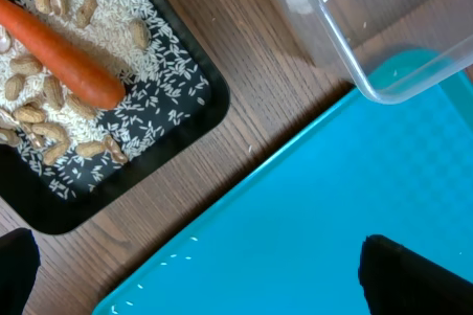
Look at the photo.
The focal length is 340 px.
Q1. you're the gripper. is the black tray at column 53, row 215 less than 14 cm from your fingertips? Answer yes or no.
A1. No

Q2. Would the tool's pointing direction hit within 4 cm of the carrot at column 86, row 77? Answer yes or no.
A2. No

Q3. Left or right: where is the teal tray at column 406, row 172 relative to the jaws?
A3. Confirmed: right.

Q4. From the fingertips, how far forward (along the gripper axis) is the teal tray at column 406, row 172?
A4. I'd say 19.0 cm.

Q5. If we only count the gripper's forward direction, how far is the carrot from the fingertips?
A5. 16.7 cm along the approach axis.

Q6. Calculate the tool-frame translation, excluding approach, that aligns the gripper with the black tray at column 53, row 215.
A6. Go 12.2 cm to the left and 11.9 cm down.

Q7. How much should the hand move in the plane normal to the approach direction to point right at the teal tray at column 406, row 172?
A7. The alignment correction needed for the teal tray at column 406, row 172 in the end effector's frame is 19.0 cm to the right and 10.1 cm down.

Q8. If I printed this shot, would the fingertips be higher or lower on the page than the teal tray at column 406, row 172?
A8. In the shot, the fingertips appear lower than the teal tray at column 406, row 172.

